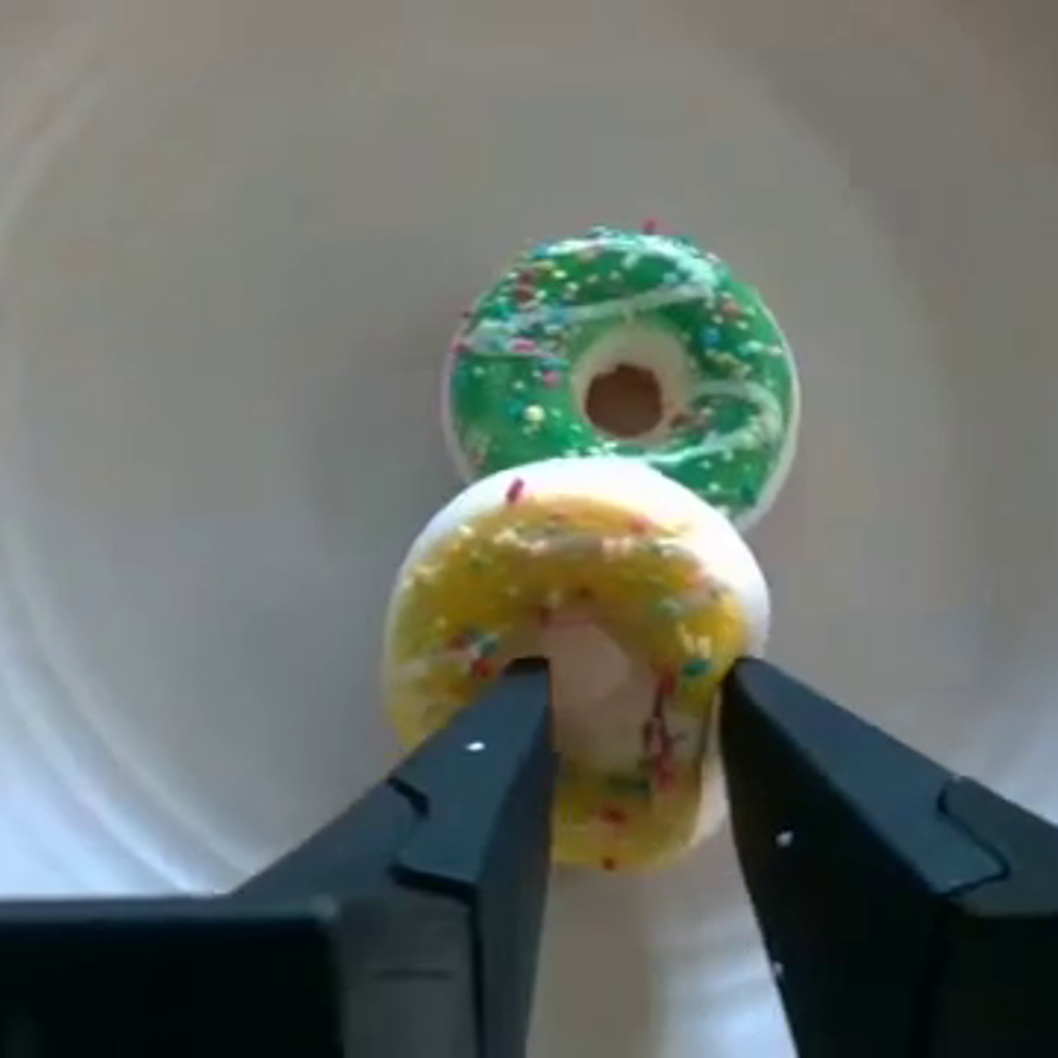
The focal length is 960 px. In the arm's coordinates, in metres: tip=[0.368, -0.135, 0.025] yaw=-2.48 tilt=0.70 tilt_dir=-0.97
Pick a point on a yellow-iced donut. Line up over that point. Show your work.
Yellow-iced donut: at (574, 636)
Going straight down, the gripper lands at: (643, 695)
Gap right in the picture ≈ -0.009 m
Gap up in the picture ≈ 0.005 m
Picture right, in the arm's axes = (cos(yaw), sin(yaw)) = (cos(-2.48), sin(-2.48)) = (-0.789, -0.614)
Picture up, in the arm's axes = (-sin(yaw), cos(yaw)) = (0.614, -0.789)
Move = gap right × picture right + gap up × picture up = -0.009 × (-0.789, -0.614) + 0.005 × (0.614, -0.789) = (0.010, 0.002) m
Goal = tip + move = (0.368, -0.135) + (0.010, 0.002) = (0.378, -0.133) m
Distance to move = √(0.010² + 0.002²) = 0.010 m
Lined up already (within 0.02 m)? 0.010 < 0.02, so yes
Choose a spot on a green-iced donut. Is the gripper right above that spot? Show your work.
Green-iced donut: at (627, 371)
Going straight down, the gripper lands at: (643, 695)
Gap right in the picture ≈ 0.000 m
Gap up in the picture ≈ 0.046 m
Picture right, in the arm's axes = (cos(yaw), sin(yaw)) = (cos(-2.48), sin(-2.48)) = (-0.789, -0.614)
Picture up, in the arm's axes = (-sin(yaw), cos(yaw)) = (0.614, -0.789)
Move = gap right × picture right + gap up × picture up = 0.000 × (-0.789, -0.614) + 0.046 × (0.614, -0.789) = (0.028, -0.036) m
Goal = tip + move = (0.368, -0.135) + (0.028, -0.036) = (0.396, -0.171) m
Distance to move = √(0.028² + (-0.036)²) = 0.046 m
Lined up (within 0.02 m)? 0.046 ≥ 0.02, so no
